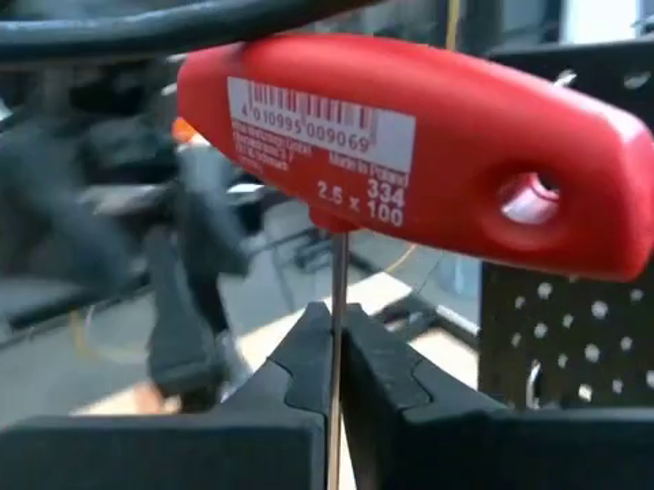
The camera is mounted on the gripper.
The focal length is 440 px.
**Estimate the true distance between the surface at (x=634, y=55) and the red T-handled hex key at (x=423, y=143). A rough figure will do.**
156 mm.

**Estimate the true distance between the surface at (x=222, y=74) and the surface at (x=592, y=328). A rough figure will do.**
218 mm.

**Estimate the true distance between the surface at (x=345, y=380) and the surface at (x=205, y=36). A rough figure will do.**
66 mm.

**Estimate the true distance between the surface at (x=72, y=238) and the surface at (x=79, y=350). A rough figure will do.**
2375 mm.

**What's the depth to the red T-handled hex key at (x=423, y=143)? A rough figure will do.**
60 mm.

